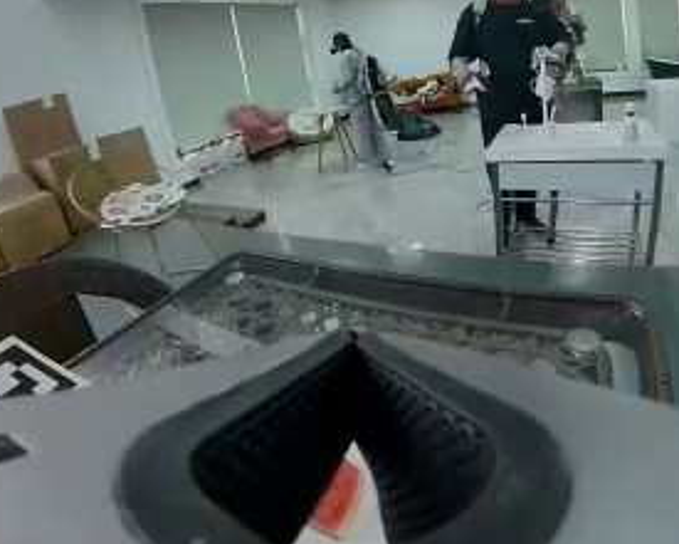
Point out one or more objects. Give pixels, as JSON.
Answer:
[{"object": "watermelon", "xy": [339, 495]}]

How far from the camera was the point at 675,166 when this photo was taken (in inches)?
96.45

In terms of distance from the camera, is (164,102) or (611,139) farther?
(164,102)

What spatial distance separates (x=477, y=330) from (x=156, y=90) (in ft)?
15.004

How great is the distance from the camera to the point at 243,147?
4893 millimetres

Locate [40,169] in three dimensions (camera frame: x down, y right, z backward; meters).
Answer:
(-0.676, -2.521, -2.616)

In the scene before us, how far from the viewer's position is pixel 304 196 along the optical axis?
11.476ft

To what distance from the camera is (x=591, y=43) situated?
398.8cm

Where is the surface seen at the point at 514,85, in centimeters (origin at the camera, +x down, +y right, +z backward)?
(-86.5, 86.9, -153.8)

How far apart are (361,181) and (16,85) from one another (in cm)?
353.3

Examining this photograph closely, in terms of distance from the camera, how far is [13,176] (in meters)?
2.553

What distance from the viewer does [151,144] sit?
395.0 cm

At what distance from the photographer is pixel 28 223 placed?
2374mm

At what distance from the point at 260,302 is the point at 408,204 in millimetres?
2533

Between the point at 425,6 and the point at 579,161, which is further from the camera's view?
the point at 425,6

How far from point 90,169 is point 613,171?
3.775m

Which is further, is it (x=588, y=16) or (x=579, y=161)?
(x=588, y=16)

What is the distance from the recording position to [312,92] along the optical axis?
18.891 feet
